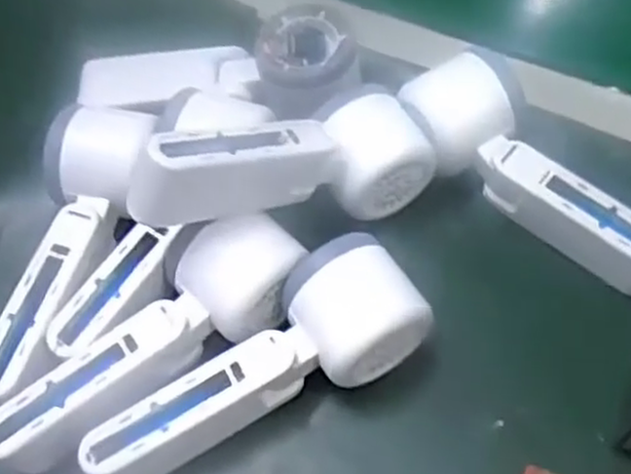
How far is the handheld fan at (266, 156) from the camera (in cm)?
37.0
